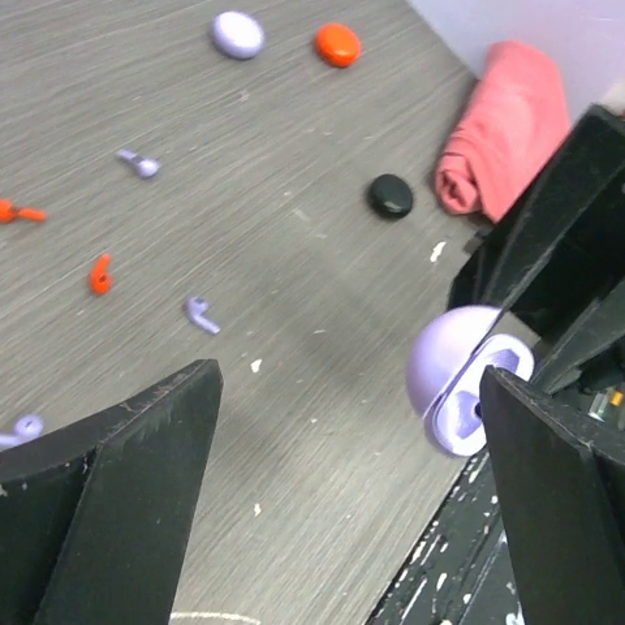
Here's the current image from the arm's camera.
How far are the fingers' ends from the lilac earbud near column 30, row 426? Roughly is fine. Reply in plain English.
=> Right now, the lilac earbud near column 30, row 426 is 26 cm from the gripper tips.
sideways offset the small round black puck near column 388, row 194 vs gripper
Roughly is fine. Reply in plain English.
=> The lateral shift required before the jaws line up with the small round black puck near column 388, row 194 is 3 cm right.
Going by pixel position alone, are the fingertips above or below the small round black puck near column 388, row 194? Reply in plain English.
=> The fingertips appear below the small round black puck near column 388, row 194 in the shot.
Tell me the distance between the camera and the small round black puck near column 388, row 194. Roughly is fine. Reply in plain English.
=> Along the camera's viewing axis, the small round black puck near column 388, row 194 is 51 cm out.
